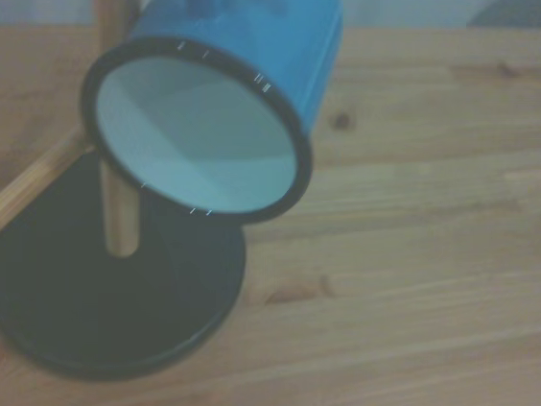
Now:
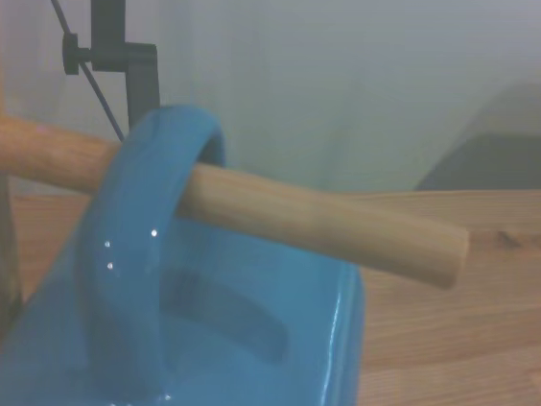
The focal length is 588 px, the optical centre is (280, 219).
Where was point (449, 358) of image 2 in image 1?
[437, 158]
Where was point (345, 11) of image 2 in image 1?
out of view
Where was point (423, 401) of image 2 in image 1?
[410, 185]
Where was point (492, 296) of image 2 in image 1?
[483, 114]
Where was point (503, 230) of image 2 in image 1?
[503, 63]
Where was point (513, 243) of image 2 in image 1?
[511, 74]
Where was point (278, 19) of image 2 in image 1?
out of view
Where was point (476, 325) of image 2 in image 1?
[464, 136]
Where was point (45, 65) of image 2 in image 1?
out of view
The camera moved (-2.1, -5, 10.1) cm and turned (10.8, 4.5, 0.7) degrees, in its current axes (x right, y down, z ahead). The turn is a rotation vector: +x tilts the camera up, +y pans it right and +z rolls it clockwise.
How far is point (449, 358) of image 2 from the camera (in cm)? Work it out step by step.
Match in image 1: (437, 158)
Lens distortion: small
Corrected for the turn = (437, 158) rotated by (-10.8, -4.5, -0.7) degrees = (388, 268)
Disparity in y = 268 - 358 = -90 px
Pixels from centre = 268 - 219 = 49 px
Depth = (focal length * move down - pixels from centre * move ahead) / disparity = (588 * (-5) - 49 * 10.1) / (-90) = (-2940 - 494.9) / (-90) = -3434.9 / (-90) = 38.2 cm
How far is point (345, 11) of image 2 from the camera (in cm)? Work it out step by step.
Match in image 1: out of view, so can't triangulate
Depth by eye ~ 67.5 cm
